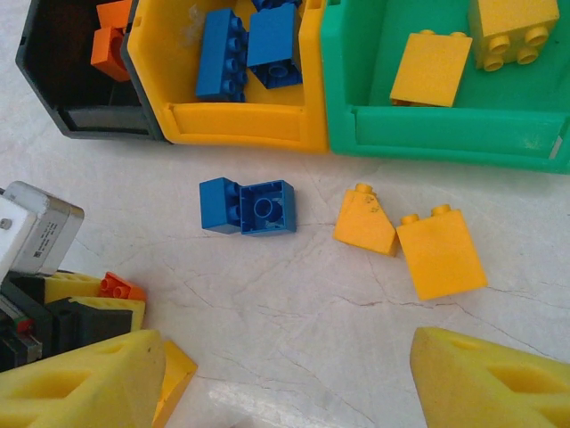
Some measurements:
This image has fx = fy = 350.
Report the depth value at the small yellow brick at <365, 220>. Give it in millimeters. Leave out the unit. 187
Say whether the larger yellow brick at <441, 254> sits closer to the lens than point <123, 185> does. yes
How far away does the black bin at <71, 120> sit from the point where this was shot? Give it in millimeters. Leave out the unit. 290
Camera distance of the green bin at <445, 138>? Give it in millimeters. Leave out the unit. 170
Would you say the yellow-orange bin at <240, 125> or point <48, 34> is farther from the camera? point <48, 34>
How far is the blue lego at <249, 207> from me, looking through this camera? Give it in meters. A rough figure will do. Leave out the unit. 0.23
